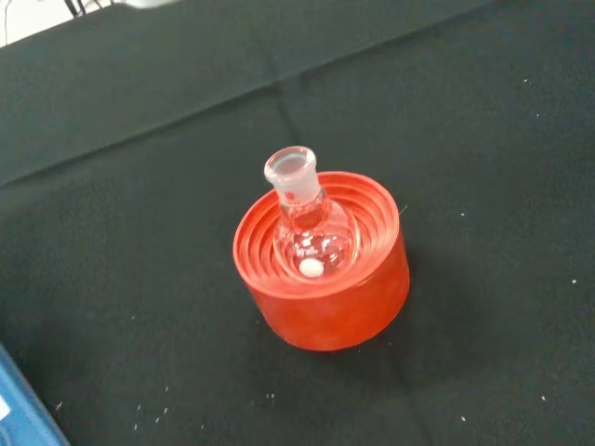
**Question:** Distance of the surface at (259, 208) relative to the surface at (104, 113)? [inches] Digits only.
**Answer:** 11.7

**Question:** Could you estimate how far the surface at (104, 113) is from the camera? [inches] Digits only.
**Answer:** 22.2

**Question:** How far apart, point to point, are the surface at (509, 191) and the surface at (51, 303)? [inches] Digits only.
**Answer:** 12.5

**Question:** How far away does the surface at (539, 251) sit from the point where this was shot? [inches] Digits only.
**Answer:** 12.9

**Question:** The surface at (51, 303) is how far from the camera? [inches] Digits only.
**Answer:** 15.7

